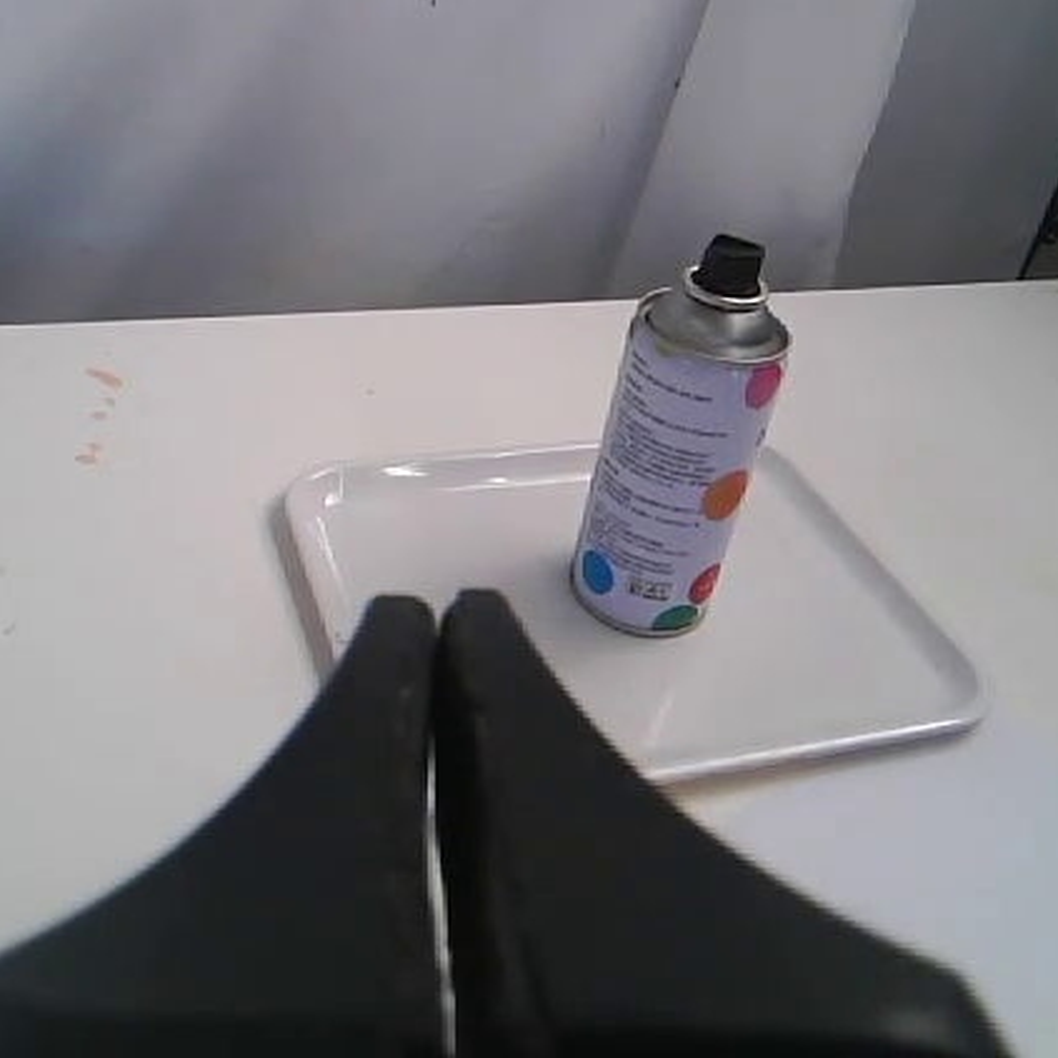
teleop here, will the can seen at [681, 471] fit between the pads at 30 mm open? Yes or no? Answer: No
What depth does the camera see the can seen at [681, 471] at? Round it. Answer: Maybe 19 in.
